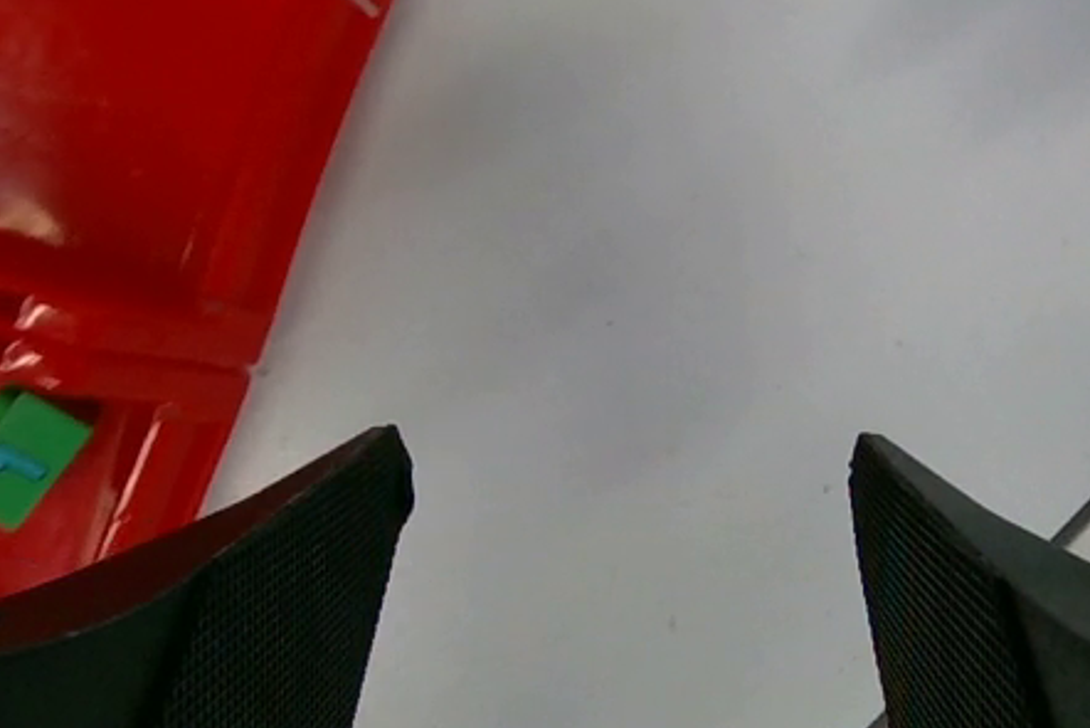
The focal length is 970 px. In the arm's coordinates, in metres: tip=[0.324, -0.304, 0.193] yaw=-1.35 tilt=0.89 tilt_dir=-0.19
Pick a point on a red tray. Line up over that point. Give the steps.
Red tray: at (131, 11)
Where the gripper would land: (404, 340)
Offset right in the image ≈ -0.075 m
Offset up in the image ≈ 0.095 m
Image right, in the arm's axes = (cos(yaw), sin(yaw)) = (cos(-1.35), sin(-1.35)) = (0.219, -0.976)
Image up, in the arm's axes = (-sin(yaw), cos(yaw)) = (0.976, 0.219)
Move = offset right × image right + offset up × image up = -0.075 × (0.219, -0.976) + 0.095 × (0.976, 0.219) = (0.076, 0.094) m
New position = tip + move = (0.324, -0.304) + (0.076, 0.094) = (0.400, -0.210) m
Length of the move = √(0.076² + 0.094²) = 0.121 m
Lined up before moving (within 0.02 m)? 0.121 ≥ 0.02, so no
